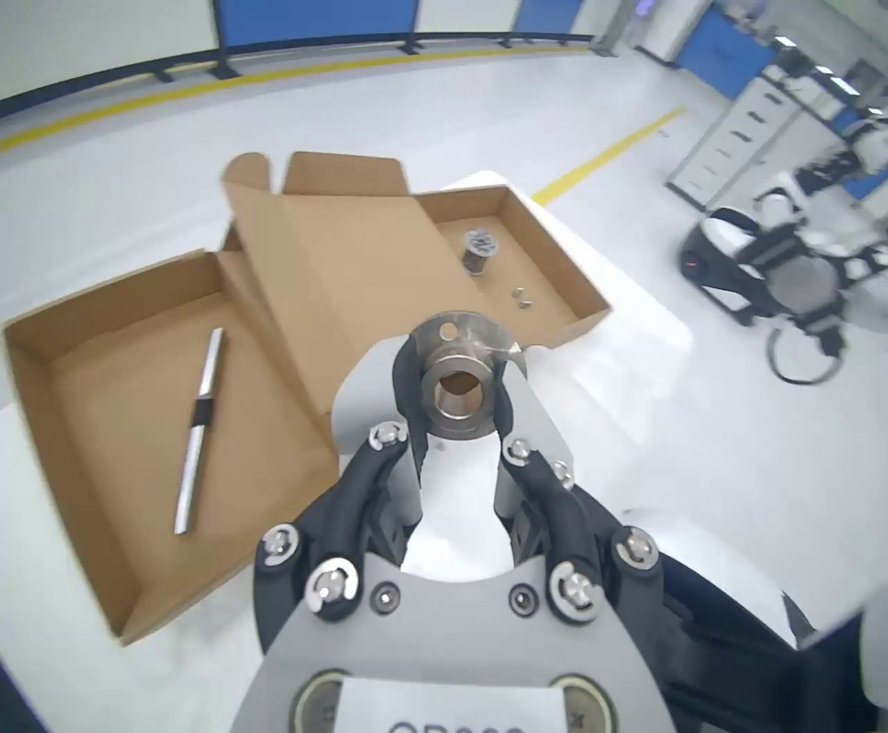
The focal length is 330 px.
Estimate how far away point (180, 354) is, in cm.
38.9
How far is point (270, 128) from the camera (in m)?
1.54
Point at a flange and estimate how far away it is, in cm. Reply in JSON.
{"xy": [463, 334], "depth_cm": 13.3}
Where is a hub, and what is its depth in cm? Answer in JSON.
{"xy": [477, 249], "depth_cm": 53.4}
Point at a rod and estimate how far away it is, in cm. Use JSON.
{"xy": [200, 430], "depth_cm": 35.1}
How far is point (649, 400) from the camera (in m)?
0.55
